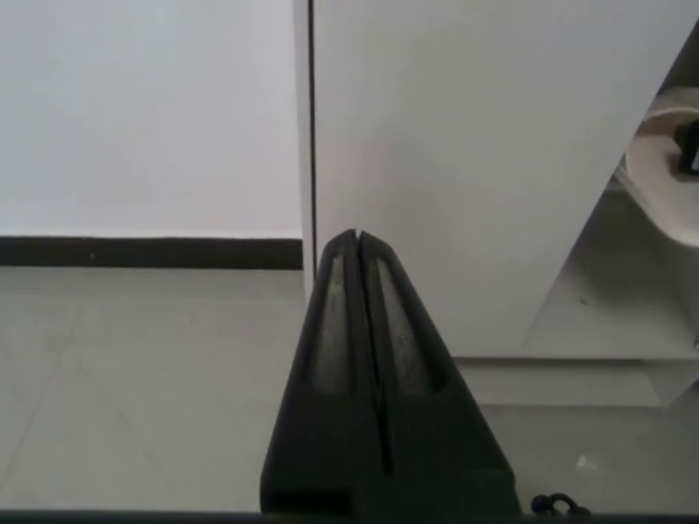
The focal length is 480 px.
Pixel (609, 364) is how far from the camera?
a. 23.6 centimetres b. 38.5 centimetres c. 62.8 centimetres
c
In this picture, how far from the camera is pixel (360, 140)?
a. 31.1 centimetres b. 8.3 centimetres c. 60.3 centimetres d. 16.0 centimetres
a
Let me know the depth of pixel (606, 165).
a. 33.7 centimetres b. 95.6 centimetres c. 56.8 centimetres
a
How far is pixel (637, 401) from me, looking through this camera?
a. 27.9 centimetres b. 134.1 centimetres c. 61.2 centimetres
c
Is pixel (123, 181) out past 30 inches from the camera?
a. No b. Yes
a
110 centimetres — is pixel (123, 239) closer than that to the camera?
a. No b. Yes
b
